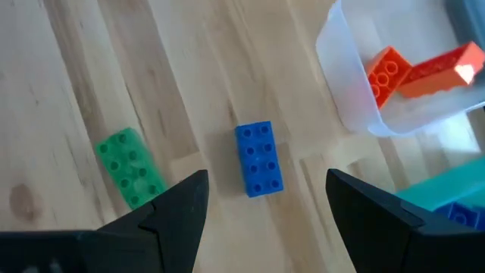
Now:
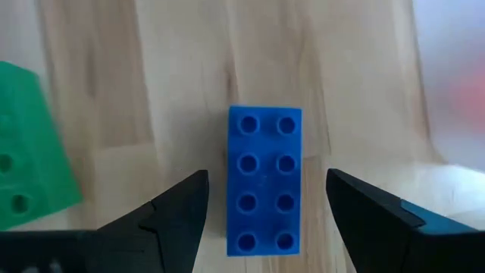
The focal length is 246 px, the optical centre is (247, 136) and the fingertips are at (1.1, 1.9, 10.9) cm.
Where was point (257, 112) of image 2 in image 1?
[250, 126]
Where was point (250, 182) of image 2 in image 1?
[253, 159]
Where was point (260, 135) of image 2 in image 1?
[253, 137]
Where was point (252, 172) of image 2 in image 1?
[253, 154]
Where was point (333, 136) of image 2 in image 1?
[290, 130]
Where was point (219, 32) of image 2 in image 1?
[221, 89]
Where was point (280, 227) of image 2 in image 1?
[270, 177]
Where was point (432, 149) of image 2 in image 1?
[344, 127]
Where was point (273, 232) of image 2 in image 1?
[268, 180]
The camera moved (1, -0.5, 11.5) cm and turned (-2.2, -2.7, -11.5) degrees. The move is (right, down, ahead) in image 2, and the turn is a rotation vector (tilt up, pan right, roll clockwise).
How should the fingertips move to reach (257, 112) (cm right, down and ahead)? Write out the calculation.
In image 1: (250, 126)
Lens distortion: small
Corrected for the turn = (250, 126) rotated by (2.2, 2.7, 11.5) degrees = (264, 119)
Shift in x = 264 - 257 = 7 px, too small to triangulate
Depth ≈ 10.3 cm
Right of the camera = (x - centre x) · depth / focal length = (257 - 247) · 10.3 / 246 = 0.4 cm
Down from the camera = (y - centre y) · depth / focal length = (112 - 136) · 10.3 / 246 = -1.0 cm
From the fingertips = (right, down, depth) - fingertips = (0.4, -1.0, 10.3) - (1.1, 1.9, 10.9) = (-0.7, -2.9, -0.6) cm
Would closing now pinch that exact spot? no
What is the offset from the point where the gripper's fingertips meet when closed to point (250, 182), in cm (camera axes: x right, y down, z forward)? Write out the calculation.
In image 1: (253, 159)
Lens distortion: small
Corrected for the turn = (253, 159) rotated by (2.2, 2.7, 11.5) degrees = (261, 151)
Shift in y = 151 - 182 = -31 px
Pixels from centre = 151 - 136 = 15 px
Depth = (focal length · move down - pixels from centre · move ahead) / shift = (246 · (-0.5) - 15 · 11.5) / (-31) = (-123 - 172.5) / (-31) = -295.5 / (-31) = 9.5 cm
Right of the camera = (x - centre x) · depth / focal length = (250 - 247) · 9.5 / 246 = 0.1 cm
Down from the camera = (y - centre y) · depth / focal length = (182 - 136) · 9.5 / 246 = 1.8 cm
From the fingertips = (right, down, depth) - fingertips = (0.1, 1.8, 9.5) - (1.1, 1.9, 10.9) = (-1.0, -0.1, -1.4) cm
Would closing now pinch that exact spot? yes
